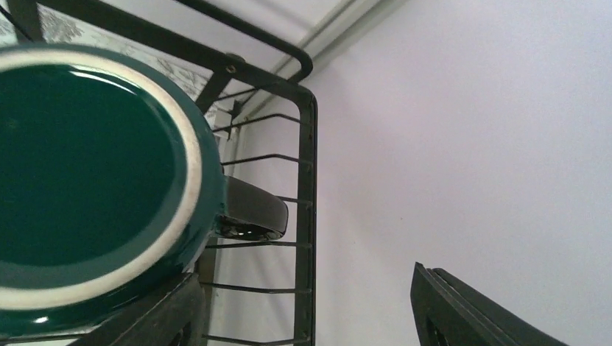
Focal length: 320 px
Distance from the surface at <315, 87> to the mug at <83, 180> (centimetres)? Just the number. 30.2
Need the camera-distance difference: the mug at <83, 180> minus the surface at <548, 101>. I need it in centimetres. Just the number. -7.4
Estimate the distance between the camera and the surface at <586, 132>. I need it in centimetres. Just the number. 14.5
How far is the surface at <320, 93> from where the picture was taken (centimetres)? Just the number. 35.3
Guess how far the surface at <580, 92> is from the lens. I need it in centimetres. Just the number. 15.0
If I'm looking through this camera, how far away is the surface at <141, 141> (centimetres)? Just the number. 9.2
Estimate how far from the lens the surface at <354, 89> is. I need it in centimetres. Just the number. 30.4
